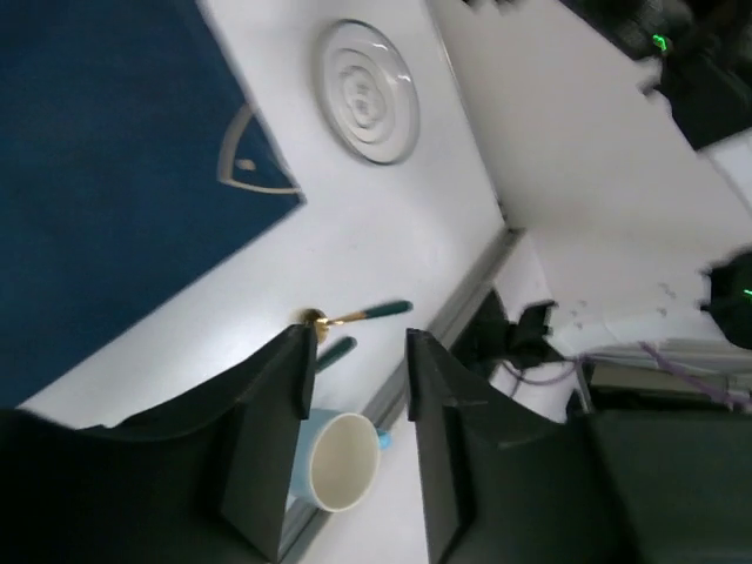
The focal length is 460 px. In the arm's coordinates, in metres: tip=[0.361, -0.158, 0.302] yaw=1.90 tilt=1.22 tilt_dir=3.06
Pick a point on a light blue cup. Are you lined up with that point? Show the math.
Light blue cup: pixel (337, 455)
Spot straight below the gripper: (88, 345)
Gap right in the image ≈ 0.201 m
Gap up in the image ≈ -0.098 m
Image right, in the arm's axes = (cos(yaw), sin(yaw)) = (cos(1.90), sin(1.90)) = (-0.323, 0.946)
Image up, in the arm's axes = (-sin(yaw), cos(yaw)) = (-0.946, -0.323)
Move = gap right × image right + gap up × image up = 0.201 × (-0.323, 0.946) + (-0.098) × (-0.946, -0.323) = (0.028, 0.222) m
Target = tip + move = (0.361, -0.158) + (0.028, 0.222) = (0.389, 0.064) m
Distance to move = √(0.028² + 0.222²) = 0.224 m
Lined up (within 0.02 m)? 0.224 ≥ 0.02, so no
